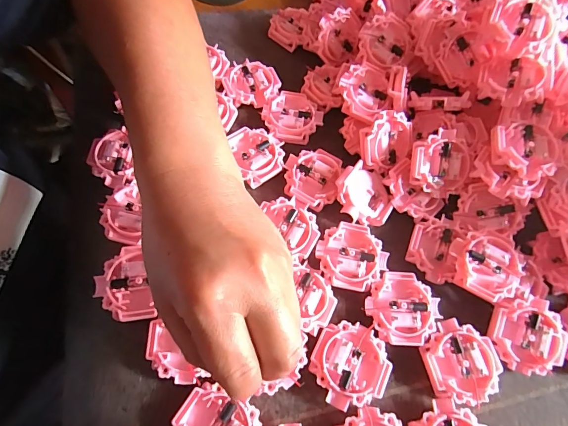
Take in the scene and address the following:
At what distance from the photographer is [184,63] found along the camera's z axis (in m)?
0.225

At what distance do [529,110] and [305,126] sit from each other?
0.617 feet

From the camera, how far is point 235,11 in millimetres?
401

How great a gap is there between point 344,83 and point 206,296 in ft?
0.796

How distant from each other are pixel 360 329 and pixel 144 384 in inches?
6.01

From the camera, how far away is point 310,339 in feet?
0.825

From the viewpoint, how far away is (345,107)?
1.062 ft

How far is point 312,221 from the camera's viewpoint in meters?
0.285

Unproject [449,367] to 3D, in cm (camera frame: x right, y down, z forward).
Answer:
(11.9, 11.1, 25.8)

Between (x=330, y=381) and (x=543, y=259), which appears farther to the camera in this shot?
(x=543, y=259)

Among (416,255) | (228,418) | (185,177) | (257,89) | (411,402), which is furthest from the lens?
(257,89)

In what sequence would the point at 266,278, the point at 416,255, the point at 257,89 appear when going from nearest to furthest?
1. the point at 266,278
2. the point at 416,255
3. the point at 257,89

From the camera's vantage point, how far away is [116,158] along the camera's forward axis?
28.8cm

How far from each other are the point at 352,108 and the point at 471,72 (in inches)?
4.43

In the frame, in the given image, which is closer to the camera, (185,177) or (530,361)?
(185,177)

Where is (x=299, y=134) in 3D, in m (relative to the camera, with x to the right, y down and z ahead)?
(0.014, -0.071, 0.321)

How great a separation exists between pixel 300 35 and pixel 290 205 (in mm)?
196

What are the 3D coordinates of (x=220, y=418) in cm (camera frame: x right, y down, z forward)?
(-4.0, 12.9, 22.5)

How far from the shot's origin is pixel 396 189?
0.979 feet

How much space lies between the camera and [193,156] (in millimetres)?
203

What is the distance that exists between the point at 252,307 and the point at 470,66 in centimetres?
29.9

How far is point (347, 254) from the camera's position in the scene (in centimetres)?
27.8

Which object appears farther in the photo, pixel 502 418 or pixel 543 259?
pixel 543 259
